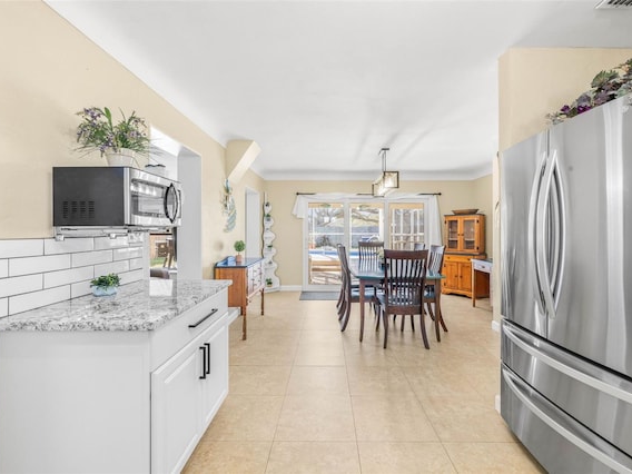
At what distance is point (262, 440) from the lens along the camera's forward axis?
6.59 feet

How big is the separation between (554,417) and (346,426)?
116 centimetres

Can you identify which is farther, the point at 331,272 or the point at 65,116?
the point at 331,272

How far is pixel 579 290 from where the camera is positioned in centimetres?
136

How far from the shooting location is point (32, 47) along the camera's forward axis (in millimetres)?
1588

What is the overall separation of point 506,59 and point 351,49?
104cm

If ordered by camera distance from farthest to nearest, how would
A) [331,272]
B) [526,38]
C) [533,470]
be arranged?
1. [331,272]
2. [526,38]
3. [533,470]

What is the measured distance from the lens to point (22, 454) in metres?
1.38

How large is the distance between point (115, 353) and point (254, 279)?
3.04 m

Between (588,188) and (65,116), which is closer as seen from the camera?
(588,188)

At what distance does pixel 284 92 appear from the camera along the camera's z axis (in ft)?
9.37

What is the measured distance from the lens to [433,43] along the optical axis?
2.08m

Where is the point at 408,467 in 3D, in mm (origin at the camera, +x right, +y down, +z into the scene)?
(497, 1232, 1759)

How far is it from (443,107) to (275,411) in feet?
9.86

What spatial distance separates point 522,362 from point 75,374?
2.14m

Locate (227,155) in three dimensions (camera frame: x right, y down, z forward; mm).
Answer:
(-1157, -1075, 4397)

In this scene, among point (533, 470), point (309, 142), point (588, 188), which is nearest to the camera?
point (588, 188)

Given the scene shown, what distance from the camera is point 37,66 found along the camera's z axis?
5.28ft

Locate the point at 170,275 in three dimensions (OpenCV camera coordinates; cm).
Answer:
(-216, 57, 501)

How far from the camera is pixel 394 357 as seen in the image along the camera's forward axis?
10.6ft

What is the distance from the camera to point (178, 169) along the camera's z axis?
360 cm

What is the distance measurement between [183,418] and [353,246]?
5.64m

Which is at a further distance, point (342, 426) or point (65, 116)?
point (342, 426)
